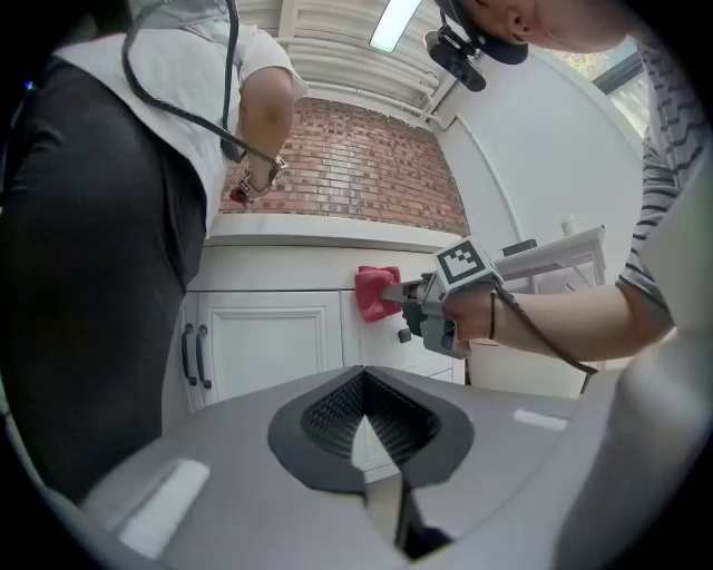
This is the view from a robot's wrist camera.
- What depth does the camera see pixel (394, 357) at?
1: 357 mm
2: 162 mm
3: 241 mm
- 1
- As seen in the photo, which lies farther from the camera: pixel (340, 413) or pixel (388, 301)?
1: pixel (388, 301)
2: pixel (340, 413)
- 1
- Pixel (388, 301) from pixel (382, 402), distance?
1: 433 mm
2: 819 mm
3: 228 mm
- 3
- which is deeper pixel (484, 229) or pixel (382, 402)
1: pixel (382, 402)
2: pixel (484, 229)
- 2
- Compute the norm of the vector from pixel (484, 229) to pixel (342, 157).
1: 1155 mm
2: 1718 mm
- 1
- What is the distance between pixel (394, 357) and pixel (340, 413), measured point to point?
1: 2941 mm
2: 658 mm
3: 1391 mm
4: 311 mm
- 4
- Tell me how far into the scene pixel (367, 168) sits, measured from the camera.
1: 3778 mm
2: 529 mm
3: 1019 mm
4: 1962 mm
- 3
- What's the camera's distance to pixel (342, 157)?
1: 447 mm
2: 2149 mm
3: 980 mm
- 3
